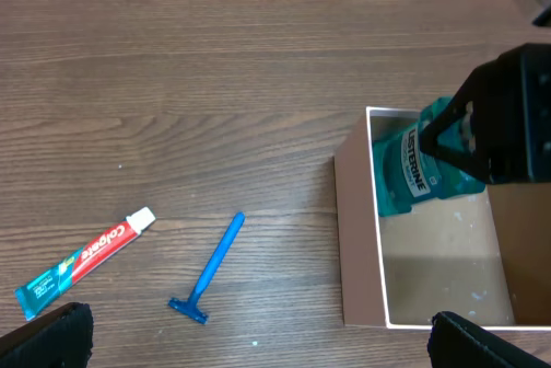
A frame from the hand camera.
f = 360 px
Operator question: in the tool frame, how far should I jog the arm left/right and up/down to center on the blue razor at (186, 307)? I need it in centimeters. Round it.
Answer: left 7 centimeters, then down 17 centimeters
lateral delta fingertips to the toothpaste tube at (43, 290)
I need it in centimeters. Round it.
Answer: left 20 centimeters
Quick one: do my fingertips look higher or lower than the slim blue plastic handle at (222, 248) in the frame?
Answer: lower
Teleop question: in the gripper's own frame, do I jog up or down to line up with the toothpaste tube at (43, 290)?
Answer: down
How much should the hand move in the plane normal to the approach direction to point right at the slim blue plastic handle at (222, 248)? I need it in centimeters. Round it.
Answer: left 4 centimeters, then down 13 centimeters
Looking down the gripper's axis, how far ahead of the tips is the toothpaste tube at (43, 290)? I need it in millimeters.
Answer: about 190 millimeters
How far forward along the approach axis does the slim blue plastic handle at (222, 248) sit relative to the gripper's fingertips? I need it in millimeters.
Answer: about 225 millimeters
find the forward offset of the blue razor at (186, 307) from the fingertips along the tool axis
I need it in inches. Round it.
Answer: about 7 inches
